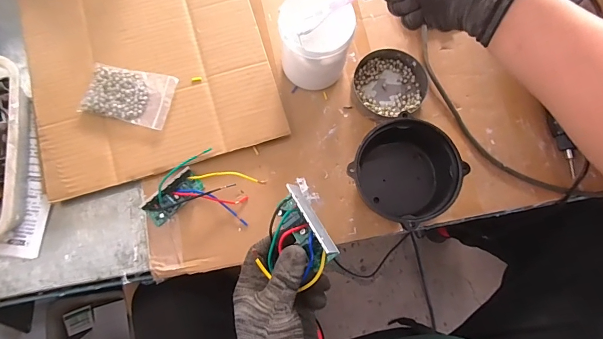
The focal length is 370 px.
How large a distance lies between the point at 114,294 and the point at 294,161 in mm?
640

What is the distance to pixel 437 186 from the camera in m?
0.494

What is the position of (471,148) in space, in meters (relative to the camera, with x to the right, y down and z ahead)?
(0.243, -0.030, 0.531)

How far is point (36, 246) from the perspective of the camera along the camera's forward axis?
1.601ft

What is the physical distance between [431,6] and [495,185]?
10.77 inches

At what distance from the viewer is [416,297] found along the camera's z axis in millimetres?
999

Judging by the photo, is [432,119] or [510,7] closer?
[510,7]

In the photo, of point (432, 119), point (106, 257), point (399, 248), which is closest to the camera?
point (106, 257)

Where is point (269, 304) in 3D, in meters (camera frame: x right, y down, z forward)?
(-0.029, 0.121, 0.332)

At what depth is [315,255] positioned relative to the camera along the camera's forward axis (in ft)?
1.172

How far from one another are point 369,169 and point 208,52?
0.944 feet

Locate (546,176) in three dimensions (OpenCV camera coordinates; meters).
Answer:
(0.344, 0.011, 0.521)

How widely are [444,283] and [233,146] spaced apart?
2.513ft

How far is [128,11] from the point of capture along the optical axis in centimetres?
56.4

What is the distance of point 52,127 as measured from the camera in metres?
0.508

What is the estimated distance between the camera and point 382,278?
1.013m

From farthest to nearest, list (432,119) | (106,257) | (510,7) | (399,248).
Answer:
1. (399,248)
2. (432,119)
3. (106,257)
4. (510,7)

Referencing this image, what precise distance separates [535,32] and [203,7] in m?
0.442

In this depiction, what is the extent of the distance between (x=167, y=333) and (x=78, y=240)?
0.598 feet

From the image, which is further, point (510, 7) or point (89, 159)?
point (89, 159)

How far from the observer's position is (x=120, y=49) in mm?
542

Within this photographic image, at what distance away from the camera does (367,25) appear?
58.1 cm

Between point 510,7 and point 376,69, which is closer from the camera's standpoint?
point 510,7
